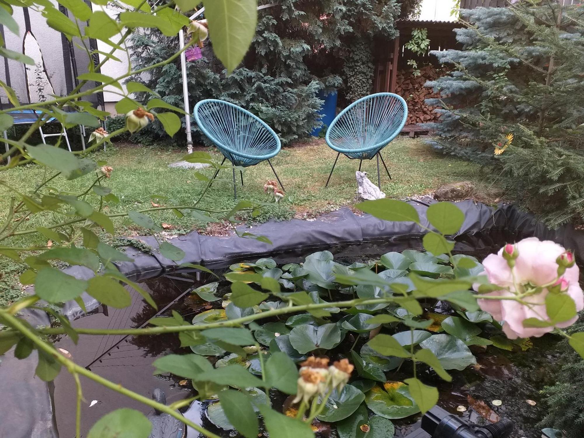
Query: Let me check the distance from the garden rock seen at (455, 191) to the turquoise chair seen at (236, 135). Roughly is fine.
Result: 2.0 meters
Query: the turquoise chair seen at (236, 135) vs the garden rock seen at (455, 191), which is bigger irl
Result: the turquoise chair
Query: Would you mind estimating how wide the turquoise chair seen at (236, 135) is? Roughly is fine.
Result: 0.7 meters
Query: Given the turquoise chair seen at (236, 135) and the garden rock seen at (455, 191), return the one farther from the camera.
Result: the turquoise chair
